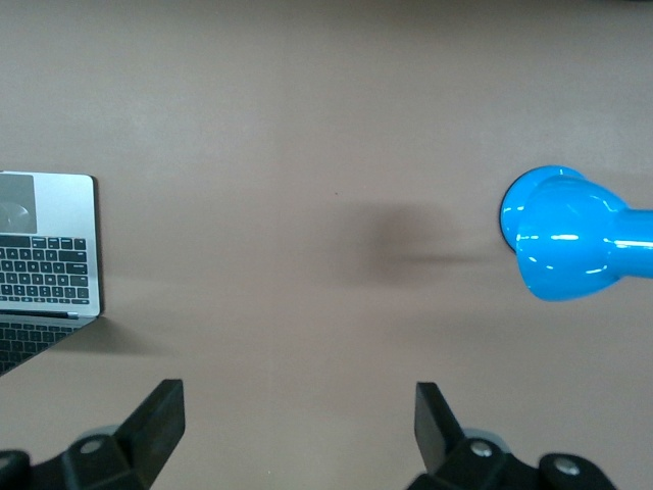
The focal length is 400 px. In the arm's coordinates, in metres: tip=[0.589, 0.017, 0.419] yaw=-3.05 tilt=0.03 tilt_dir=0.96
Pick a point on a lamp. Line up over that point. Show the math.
Lamp: at (566, 235)
Where the gripper would land: (323, 247)
Gap right in the picture ≈ 0.211 m
Gap up in the picture ≈ 0.044 m
Picture right, in the arm's axes = (cos(yaw), sin(yaw)) = (cos(-3.05), sin(-3.05)) = (-0.996, -0.091)
Picture up, in the arm's axes = (-sin(yaw), cos(yaw)) = (0.091, -0.996)
Move = gap right × picture right + gap up × picture up = 0.211 × (-0.996, -0.091) + 0.044 × (0.091, -0.996) = (-0.206, -0.063) m
New position = tip + move = (0.589, 0.017) + (-0.206, -0.063) = (0.383, -0.046) m
Distance to move = √((-0.206)² + (-0.063)²) = 0.215 m
Lined up before the move (within 0.02 m)? 0.215 ≥ 0.02, so no
